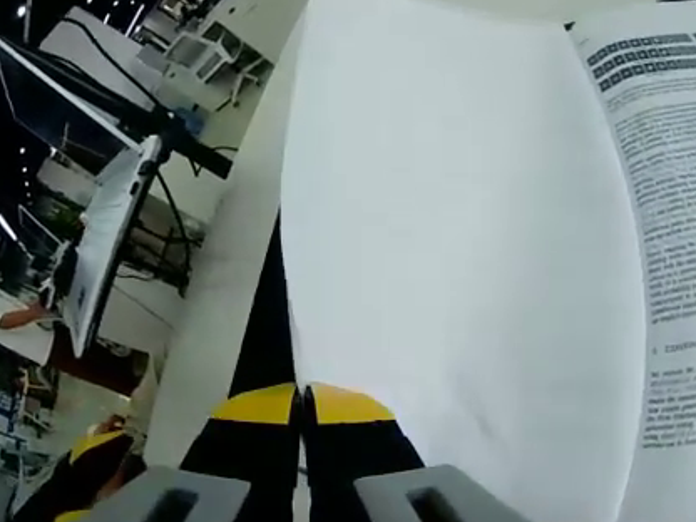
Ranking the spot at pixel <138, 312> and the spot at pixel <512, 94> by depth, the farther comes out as the spot at pixel <138, 312>.
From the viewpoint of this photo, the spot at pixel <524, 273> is 16.1 centimetres away.
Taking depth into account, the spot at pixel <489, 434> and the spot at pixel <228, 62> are 309.4 centimetres apart.
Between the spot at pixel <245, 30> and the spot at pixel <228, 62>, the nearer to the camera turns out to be the spot at pixel <245, 30>.
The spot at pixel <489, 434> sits 14.0 centimetres from the camera.
